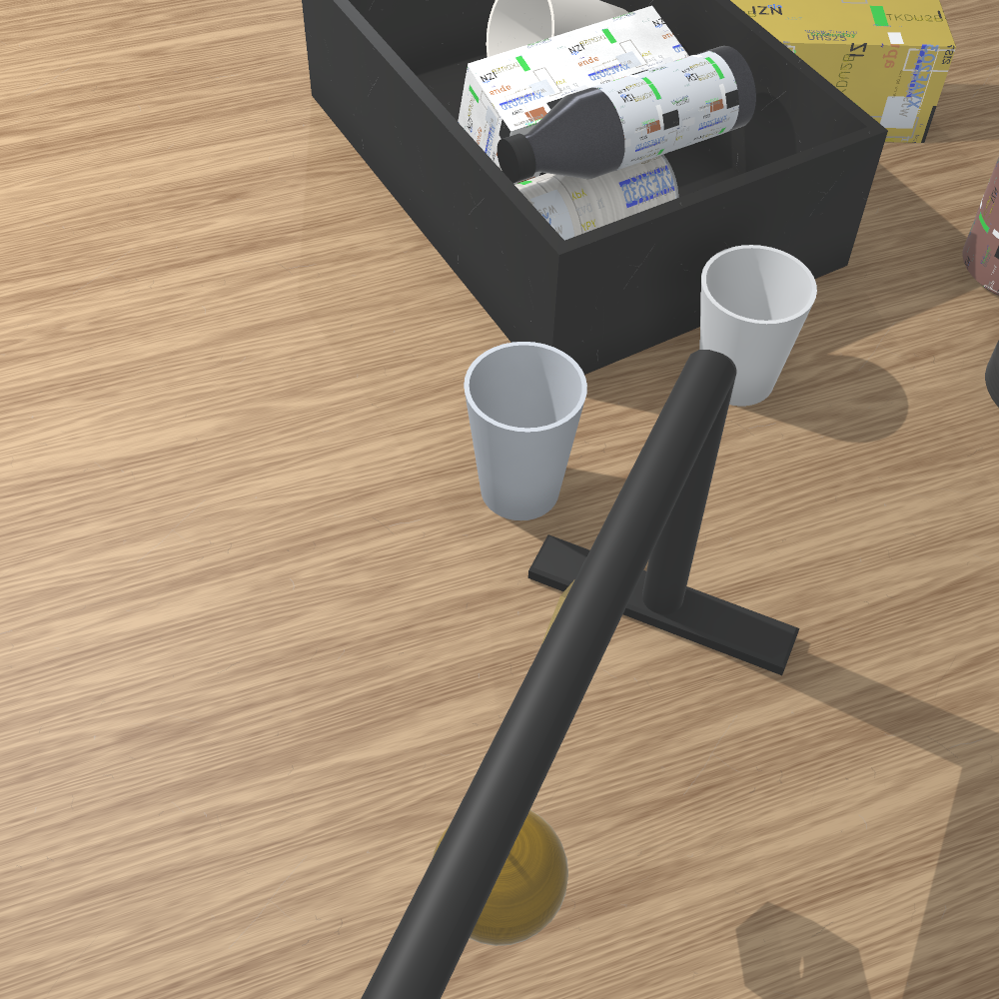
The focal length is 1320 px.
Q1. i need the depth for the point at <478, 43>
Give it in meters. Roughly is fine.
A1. 1.14

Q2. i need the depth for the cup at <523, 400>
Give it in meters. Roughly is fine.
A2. 0.82

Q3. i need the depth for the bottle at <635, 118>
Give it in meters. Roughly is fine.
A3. 0.89

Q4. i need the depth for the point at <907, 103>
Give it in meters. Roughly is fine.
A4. 1.05

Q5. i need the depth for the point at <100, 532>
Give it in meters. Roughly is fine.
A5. 0.82

